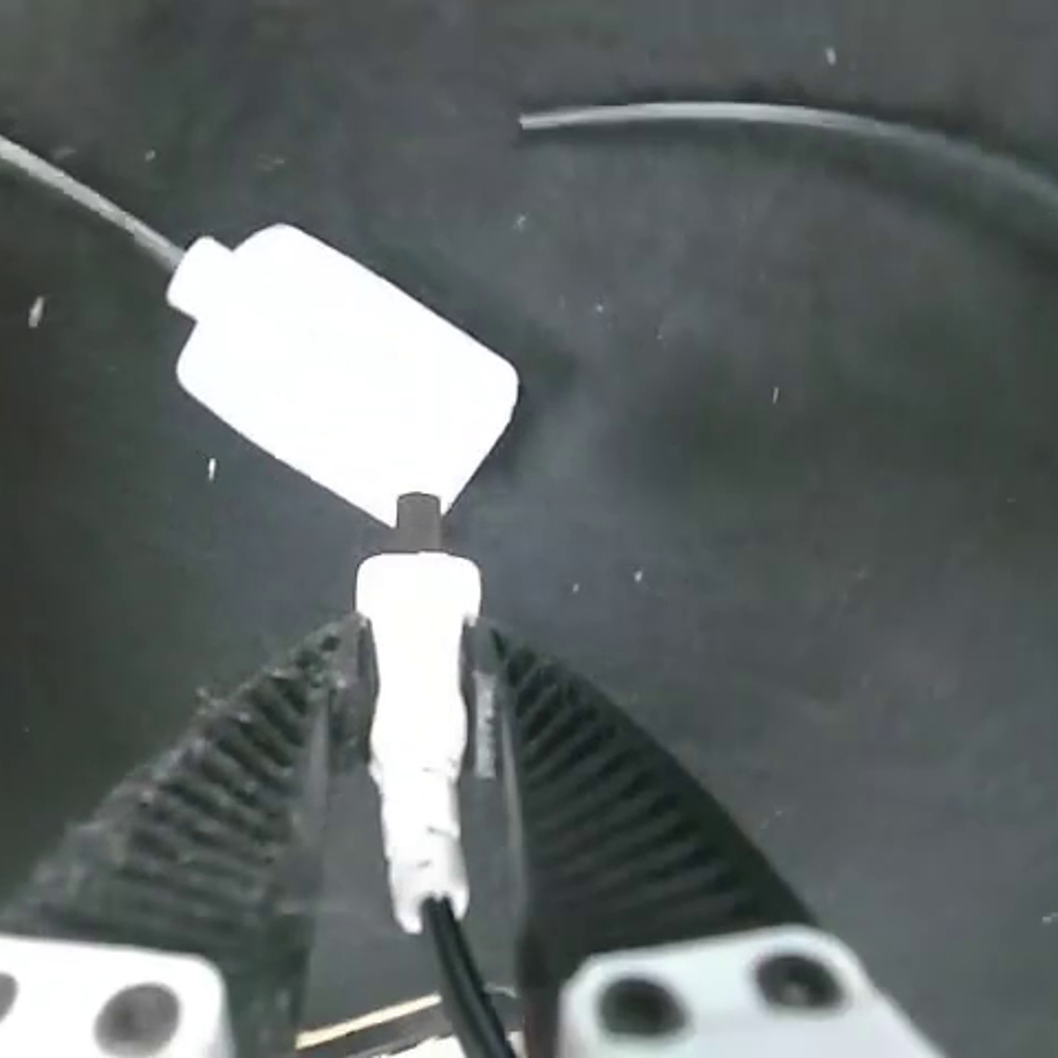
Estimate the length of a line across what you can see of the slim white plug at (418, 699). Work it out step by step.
True size ≈ 4.5 cm
Endpoints: (418, 554), (418, 931)
Size in pixels = 931 − 554 = 377 px
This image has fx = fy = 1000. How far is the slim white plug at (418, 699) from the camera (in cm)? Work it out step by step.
Depth = focal length × true size / size in pixels = 1000 × 4.5 / 377 = 11.9 cm
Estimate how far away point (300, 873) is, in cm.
9.4
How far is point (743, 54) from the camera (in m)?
0.149
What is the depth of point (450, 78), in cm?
15.2
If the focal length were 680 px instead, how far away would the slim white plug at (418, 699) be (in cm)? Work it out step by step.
Depth = focal length × true size / size in pixels = 680 × 4.5 / 377 = 8.1 cm
